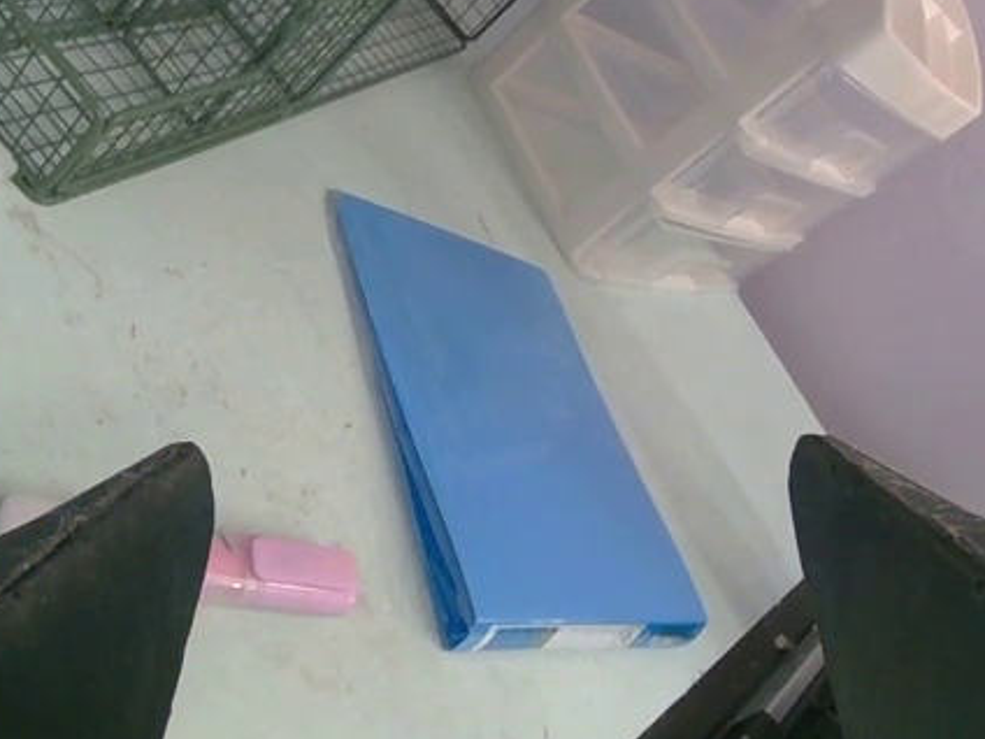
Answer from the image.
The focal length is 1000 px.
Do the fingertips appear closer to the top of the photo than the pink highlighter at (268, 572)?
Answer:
yes
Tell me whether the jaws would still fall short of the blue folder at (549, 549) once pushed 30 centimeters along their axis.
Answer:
no
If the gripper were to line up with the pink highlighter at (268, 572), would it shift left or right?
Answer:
left
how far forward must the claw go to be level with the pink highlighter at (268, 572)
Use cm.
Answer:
6.2 centimeters
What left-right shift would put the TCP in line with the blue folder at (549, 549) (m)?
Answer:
0.019 meters right
